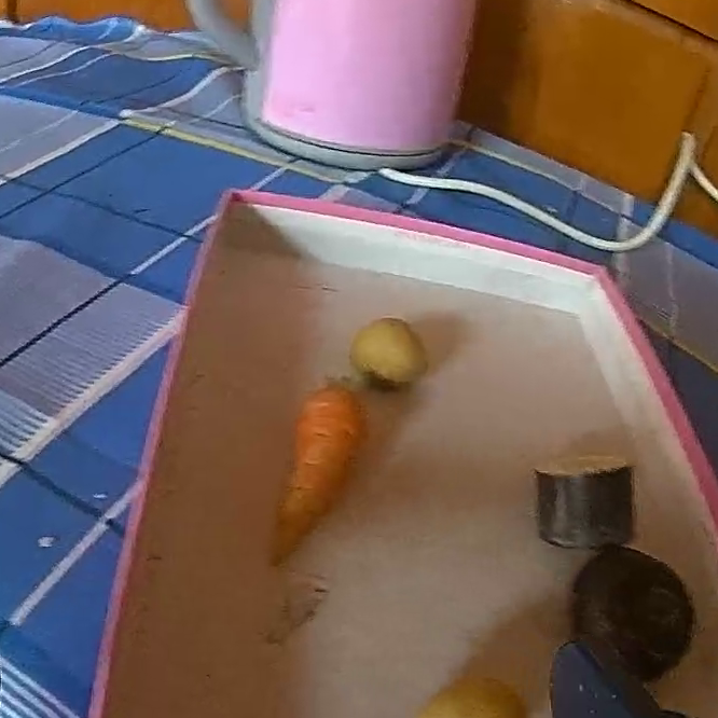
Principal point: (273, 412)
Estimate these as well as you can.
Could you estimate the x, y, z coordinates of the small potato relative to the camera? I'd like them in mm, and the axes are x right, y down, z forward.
(43, -33, 234)

